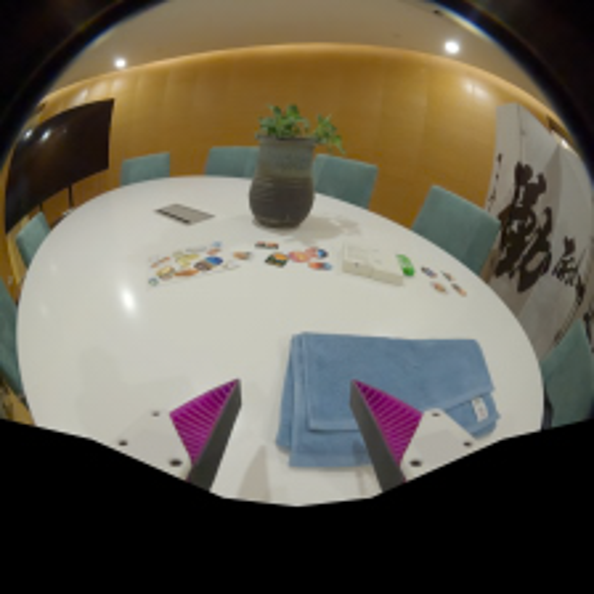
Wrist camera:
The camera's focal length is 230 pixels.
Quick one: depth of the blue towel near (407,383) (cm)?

approx. 28.1 cm

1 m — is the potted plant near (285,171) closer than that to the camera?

yes

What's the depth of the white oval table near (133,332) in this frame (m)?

approx. 0.310 m

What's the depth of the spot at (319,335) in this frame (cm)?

approx. 32.8 cm

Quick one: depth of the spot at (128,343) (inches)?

approx. 11.5 in

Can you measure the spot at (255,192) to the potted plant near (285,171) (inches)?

approx. 4.2 in

